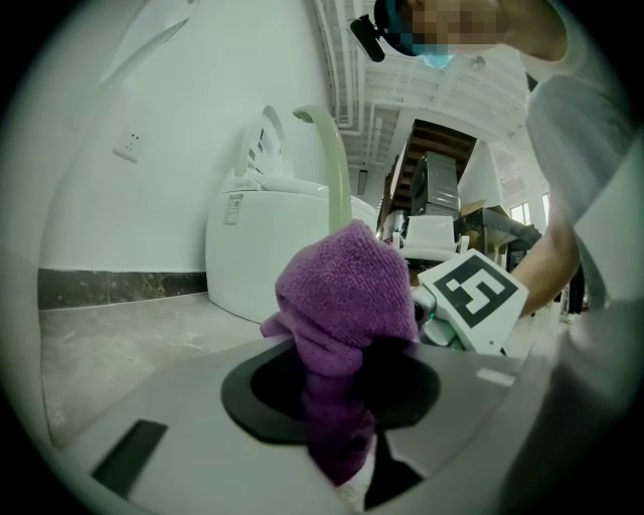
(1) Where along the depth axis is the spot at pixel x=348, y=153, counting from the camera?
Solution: Looks like 299.3 cm.
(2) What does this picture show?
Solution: It shows a purple cloth up close, with a white appliance-like object by a pale wall, a person leaning over on the right, and a white plate with a black square marker.
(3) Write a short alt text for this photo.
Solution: A fisheye view of a purple cloth in front of a gripper, with a person leaning in on the right.
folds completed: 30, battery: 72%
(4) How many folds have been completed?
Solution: 30 folds have been completed.
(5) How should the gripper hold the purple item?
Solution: Pinch a fold of the soft fabric firmly so that it doesn't slip out.
